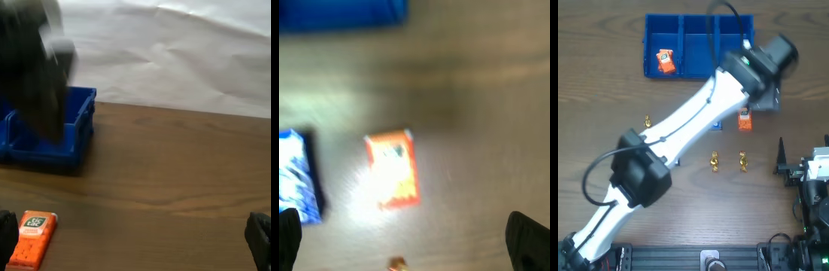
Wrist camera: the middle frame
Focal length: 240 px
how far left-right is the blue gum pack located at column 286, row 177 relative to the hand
With respect to the gripper tips, the lateral displacement of the blue gum pack located at column 286, row 177 is 8.8 centimetres left.
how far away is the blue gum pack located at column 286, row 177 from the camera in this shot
The estimated depth of the blue gum pack located at column 286, row 177 from the camera is 18.1 centimetres.
